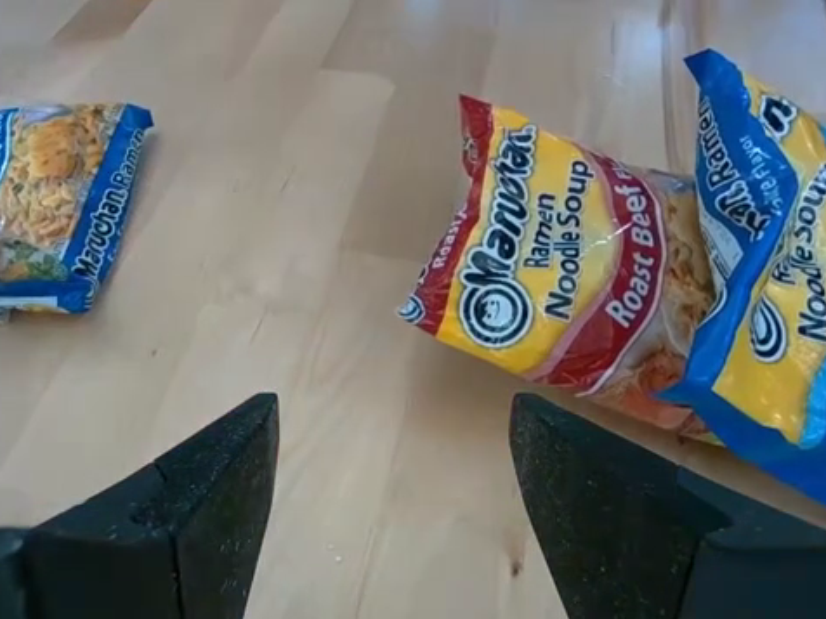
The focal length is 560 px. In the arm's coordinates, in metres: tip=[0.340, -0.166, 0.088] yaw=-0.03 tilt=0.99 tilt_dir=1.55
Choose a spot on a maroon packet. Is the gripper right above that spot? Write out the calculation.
Maroon packet: at (563, 274)
Spot straight below the gripper: (375, 542)
Error right in the picture ≈ 0.062 m
Error up in the picture ≈ 0.071 m
Picture right, in the arm's axes = (cos(yaw), sin(yaw)) = (cos(-0.03), sin(-0.03)) = (1.000, -0.030)
Picture up, in the arm's axes = (-sin(yaw), cos(yaw)) = (0.030, 1.000)
Move = error right × picture right + error up × picture up = 0.062 × (1.000, -0.030) + 0.071 × (0.030, 1.000) = (0.064, 0.069) m
New position = tip + move = (0.340, -0.166) + (0.064, 0.069) = (0.404, -0.097) m
Length of the move = √(0.064² + 0.069²) = 0.094 m
Lined up (within 0.02 m)? 0.094 ≥ 0.02, so no
